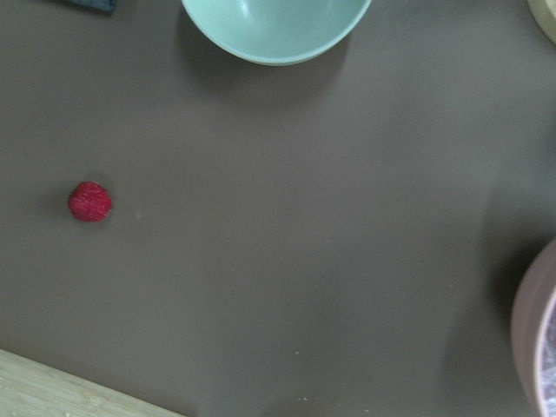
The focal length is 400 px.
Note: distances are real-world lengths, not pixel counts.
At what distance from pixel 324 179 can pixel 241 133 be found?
77 mm

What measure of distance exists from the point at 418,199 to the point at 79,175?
278 mm

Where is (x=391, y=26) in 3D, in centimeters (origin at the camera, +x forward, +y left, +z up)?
(31.0, -8.7, 14.0)

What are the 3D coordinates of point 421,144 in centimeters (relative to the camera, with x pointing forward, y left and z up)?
(31.4, -11.2, 4.9)

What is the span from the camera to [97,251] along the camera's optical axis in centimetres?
33.9

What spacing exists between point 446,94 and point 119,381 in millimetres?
359

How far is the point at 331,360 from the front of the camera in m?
0.33

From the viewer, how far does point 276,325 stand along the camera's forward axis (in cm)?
33.3

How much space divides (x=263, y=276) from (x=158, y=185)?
0.377 ft

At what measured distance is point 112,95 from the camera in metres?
0.33

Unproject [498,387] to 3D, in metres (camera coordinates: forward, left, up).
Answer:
(0.321, -0.176, -0.145)

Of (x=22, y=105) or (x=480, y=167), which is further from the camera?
(x=22, y=105)

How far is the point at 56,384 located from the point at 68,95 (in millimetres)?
243

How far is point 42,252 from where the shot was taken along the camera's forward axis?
0.34 m

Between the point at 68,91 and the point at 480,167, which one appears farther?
the point at 68,91

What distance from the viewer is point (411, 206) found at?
318 millimetres

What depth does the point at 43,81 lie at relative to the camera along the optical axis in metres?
0.33

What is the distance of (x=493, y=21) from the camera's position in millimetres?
304

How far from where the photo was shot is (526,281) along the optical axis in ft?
0.88

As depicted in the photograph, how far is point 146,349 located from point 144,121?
0.630 ft
